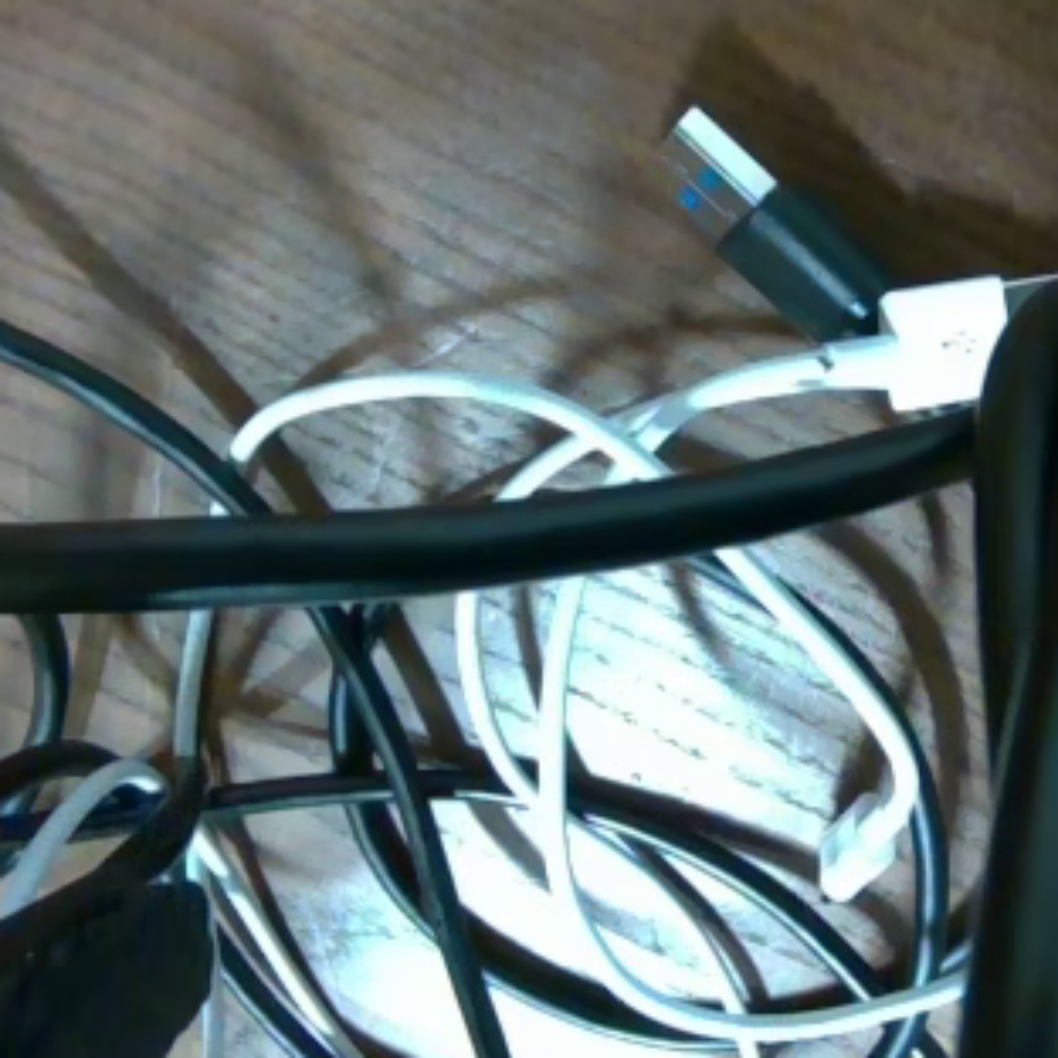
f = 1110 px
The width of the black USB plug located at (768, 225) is 1.1 centimeters.
